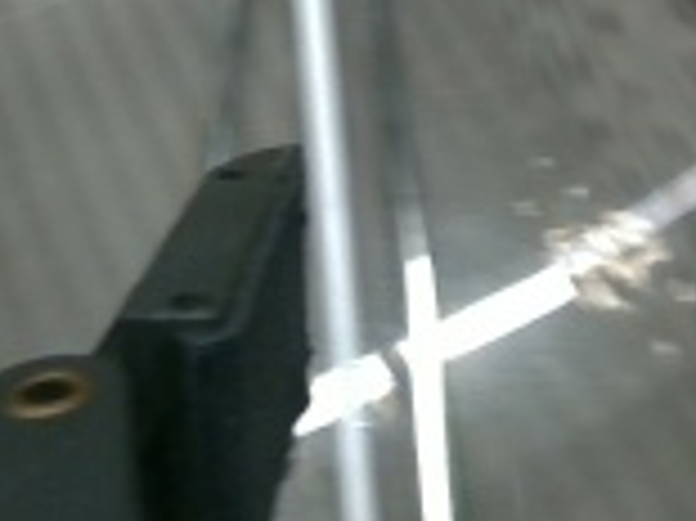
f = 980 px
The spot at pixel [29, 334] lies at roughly 21.6cm from the camera.
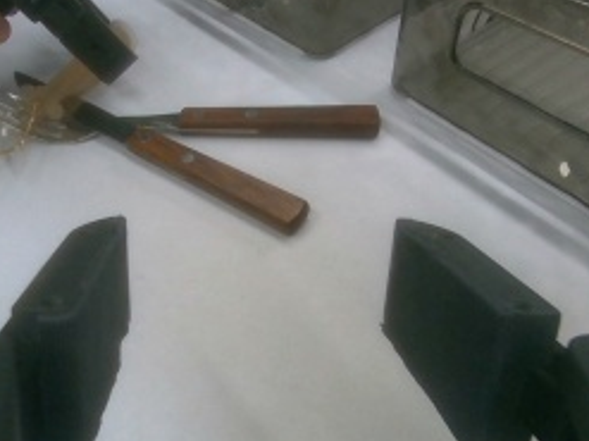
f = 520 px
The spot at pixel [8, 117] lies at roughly 27.1cm from the camera.
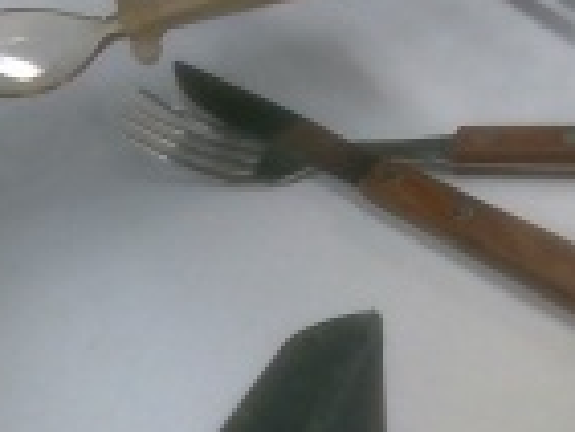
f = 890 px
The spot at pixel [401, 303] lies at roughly 23.6cm from the camera.
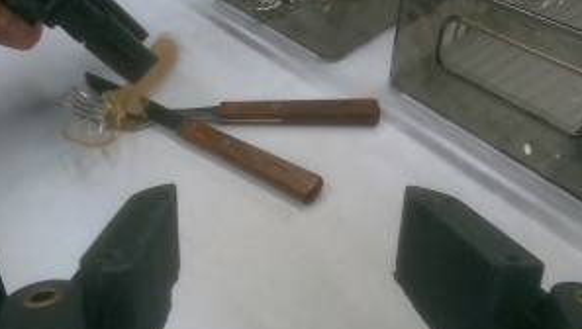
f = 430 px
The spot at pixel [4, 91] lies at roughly 30.8cm from the camera.
